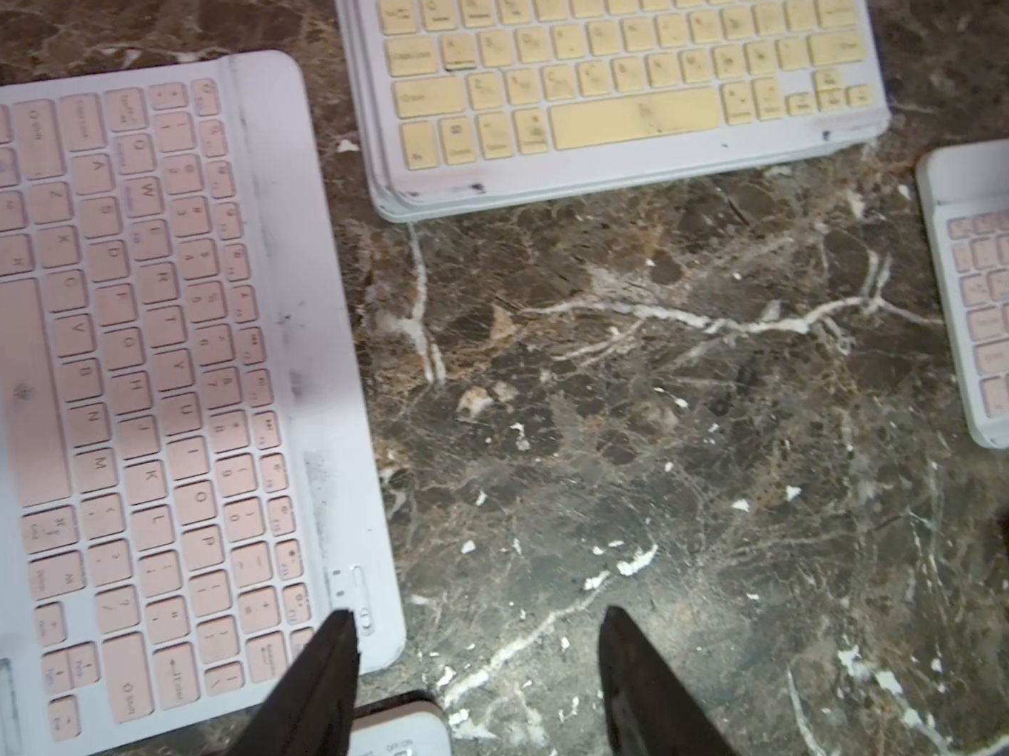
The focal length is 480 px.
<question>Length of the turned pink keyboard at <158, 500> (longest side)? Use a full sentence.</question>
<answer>The longest measurement of the turned pink keyboard at <158, 500> is around 23.0 cm.</answer>
